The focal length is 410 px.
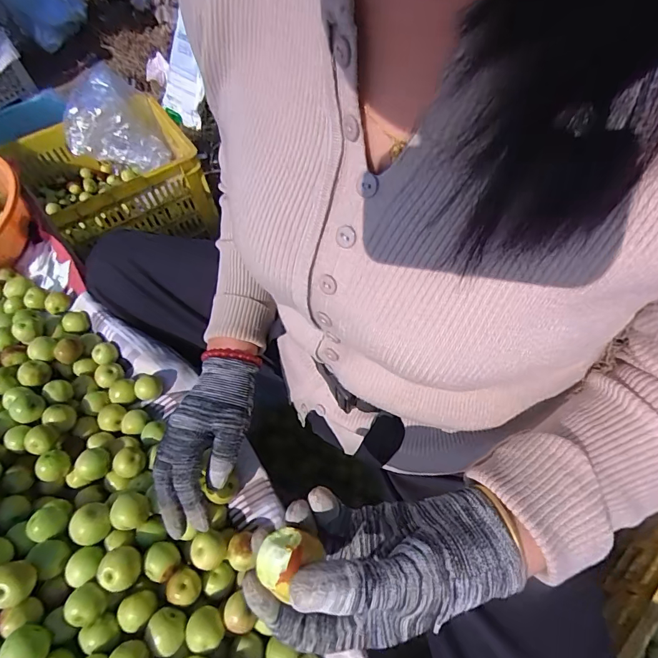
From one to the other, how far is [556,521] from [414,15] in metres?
0.252

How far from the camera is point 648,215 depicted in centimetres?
13.8

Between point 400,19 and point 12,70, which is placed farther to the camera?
point 12,70

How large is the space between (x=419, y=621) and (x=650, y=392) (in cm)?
20.0

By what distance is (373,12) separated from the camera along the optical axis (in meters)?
0.157

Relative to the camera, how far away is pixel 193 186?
3.433 ft

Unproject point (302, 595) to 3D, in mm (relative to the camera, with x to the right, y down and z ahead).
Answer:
(-12, 121, 186)

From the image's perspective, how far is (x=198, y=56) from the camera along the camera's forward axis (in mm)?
251

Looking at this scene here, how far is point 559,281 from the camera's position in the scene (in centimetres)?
15.9

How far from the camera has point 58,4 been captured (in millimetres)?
2029

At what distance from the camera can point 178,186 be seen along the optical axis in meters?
1.024

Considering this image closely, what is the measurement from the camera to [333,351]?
0.968ft

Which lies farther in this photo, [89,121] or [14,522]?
[89,121]

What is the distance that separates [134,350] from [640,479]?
21.46 inches

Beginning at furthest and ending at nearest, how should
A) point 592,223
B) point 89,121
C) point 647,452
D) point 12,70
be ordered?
point 12,70
point 89,121
point 647,452
point 592,223

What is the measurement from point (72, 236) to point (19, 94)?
1.354 m

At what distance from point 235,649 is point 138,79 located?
215.2 cm

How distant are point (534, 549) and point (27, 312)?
67.2 centimetres

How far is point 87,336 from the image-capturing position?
1.869 feet

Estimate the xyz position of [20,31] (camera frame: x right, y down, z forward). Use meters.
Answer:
(-1.403, -1.354, 1.864)

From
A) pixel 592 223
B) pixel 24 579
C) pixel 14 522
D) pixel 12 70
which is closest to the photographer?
pixel 592 223

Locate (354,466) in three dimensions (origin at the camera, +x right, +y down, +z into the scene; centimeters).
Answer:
(4.8, 25.4, 76.0)

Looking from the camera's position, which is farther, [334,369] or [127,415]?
[127,415]
